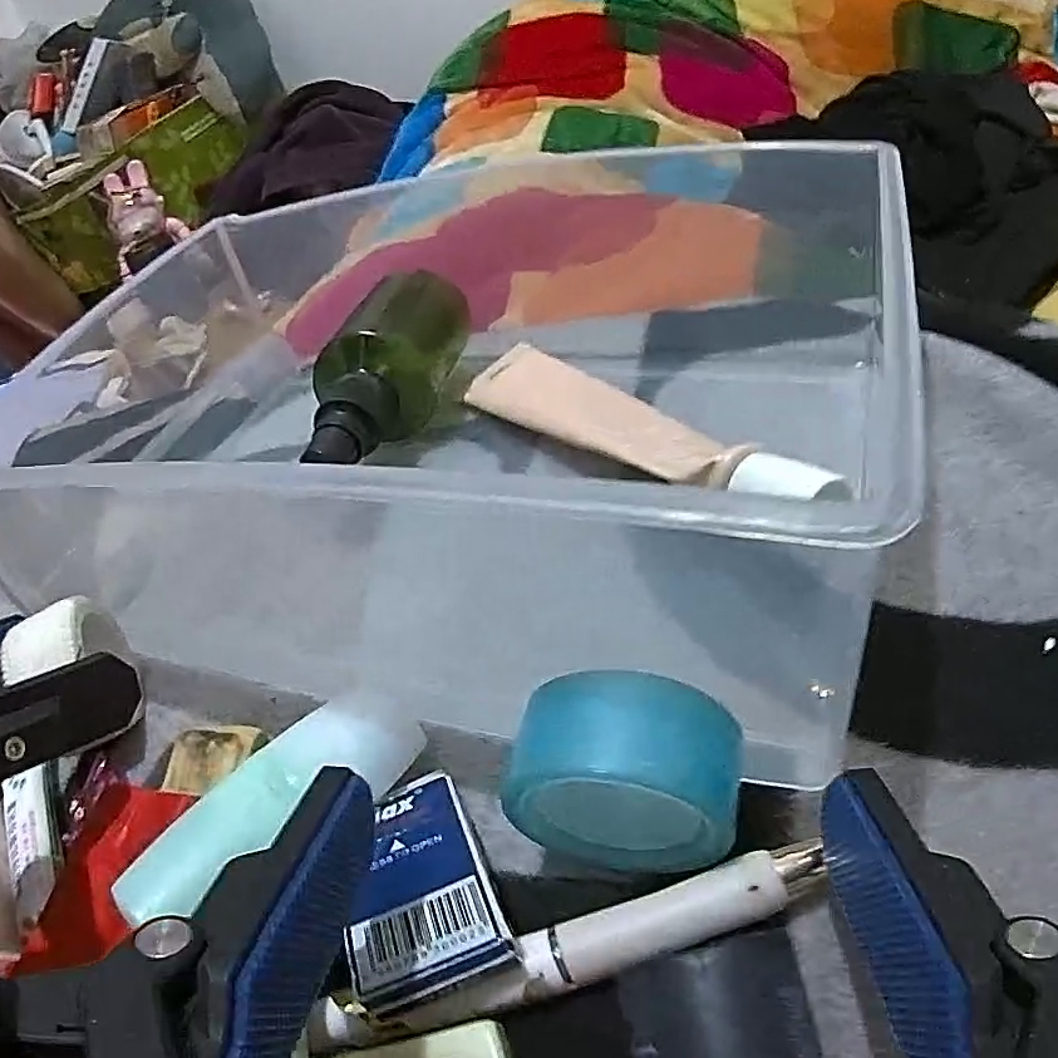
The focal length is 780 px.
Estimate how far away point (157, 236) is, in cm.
96.6
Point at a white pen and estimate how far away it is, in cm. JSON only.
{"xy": [672, 918], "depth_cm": 11.9}
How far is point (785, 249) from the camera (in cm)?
21.2
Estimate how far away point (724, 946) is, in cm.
9.3
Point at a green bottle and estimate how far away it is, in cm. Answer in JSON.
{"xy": [394, 349], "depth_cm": 22.1}
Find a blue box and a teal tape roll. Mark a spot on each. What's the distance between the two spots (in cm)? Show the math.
Blue box: at (426, 905), depth ≈ 12.1 cm
Teal tape roll: at (626, 763), depth ≈ 11.3 cm
Difference in the image plane ≈ 4.3 cm
Depth difference = 12.1 - 11.3 = 0.8 cm
Distance = √(difference in the image plane² + depth difference²) = √(4.3² + 0.8²) = 4.4 cm
